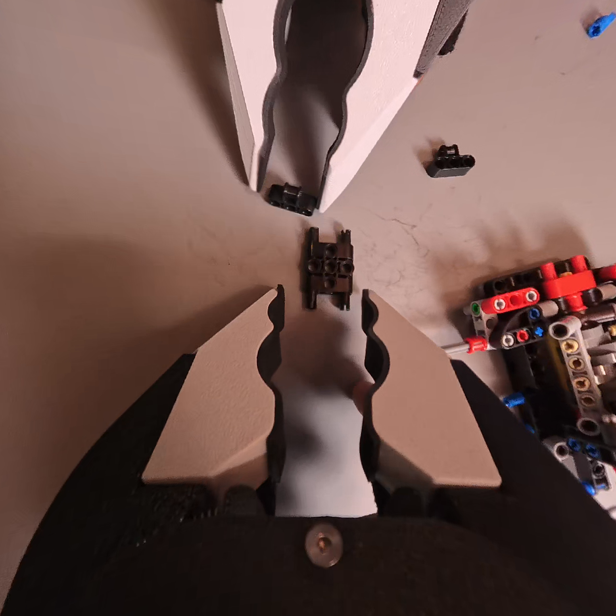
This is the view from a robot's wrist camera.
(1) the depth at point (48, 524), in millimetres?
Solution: I'd estimate 57 mm.
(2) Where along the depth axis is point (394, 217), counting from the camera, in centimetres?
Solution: 16.6 cm from the camera.
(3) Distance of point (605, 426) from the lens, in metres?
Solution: That's 0.110 m.
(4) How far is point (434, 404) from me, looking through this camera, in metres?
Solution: Estimated at 0.076 m.
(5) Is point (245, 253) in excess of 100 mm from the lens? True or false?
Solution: True
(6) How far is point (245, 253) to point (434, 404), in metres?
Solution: Roughly 0.115 m.
